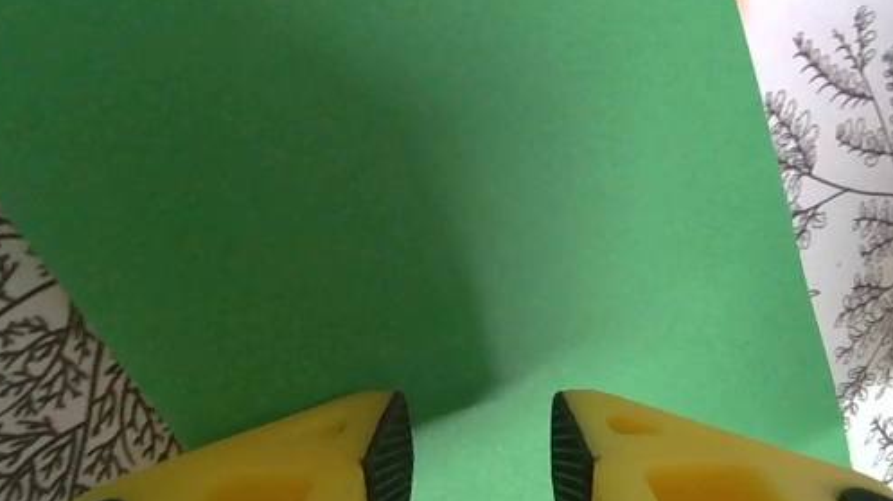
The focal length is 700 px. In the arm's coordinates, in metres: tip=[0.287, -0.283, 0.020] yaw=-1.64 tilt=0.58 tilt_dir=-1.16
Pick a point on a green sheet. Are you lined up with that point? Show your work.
Green sheet: pixel (340, 56)
Where the gripper would land: (465, 405)
Offset right in the picture: about -0.015 m
Offset up in the picture: about 0.049 m
Picture right, in the arm's axes = (cos(yaw), sin(yaw)) = (cos(-1.64), sin(-1.64)) = (-0.069, -0.998)
Picture up, in the arm's axes = (-sin(yaw), cos(yaw)) = (0.998, -0.069)
Move = offset right * picture right + offset up * picture up = -0.015 * (-0.069, -0.998) + 0.049 * (0.998, -0.069) = (0.050, 0.012) m
New position = tip + move = (0.287, -0.283) + (0.050, 0.012) = (0.337, -0.271) m
Distance to move = sqrt(0.050^2 + 0.012^2) = 0.051 m
Lined up (within 0.02 m)? 0.051 >= 0.02, so no
